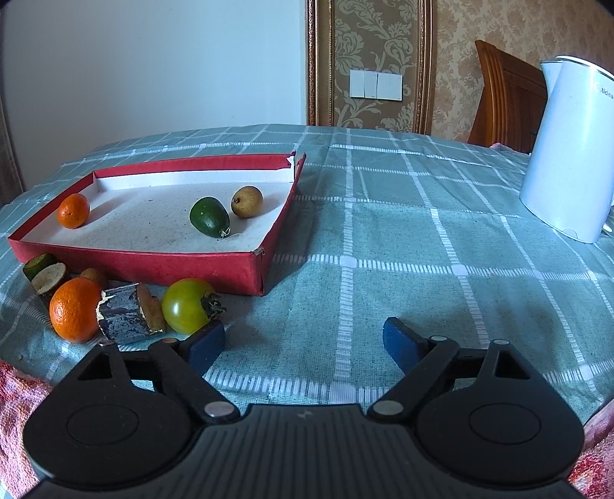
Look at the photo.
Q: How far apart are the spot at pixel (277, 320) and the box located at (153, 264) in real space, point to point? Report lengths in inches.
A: 3.6 inches
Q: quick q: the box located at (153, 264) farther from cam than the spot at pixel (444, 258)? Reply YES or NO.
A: NO
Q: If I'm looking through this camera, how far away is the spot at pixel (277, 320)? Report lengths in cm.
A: 17.0 centimeters
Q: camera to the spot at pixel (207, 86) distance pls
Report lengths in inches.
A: 29.9 inches
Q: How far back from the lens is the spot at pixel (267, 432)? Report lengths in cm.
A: 4.9 centimeters
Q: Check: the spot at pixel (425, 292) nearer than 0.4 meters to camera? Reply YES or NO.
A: YES
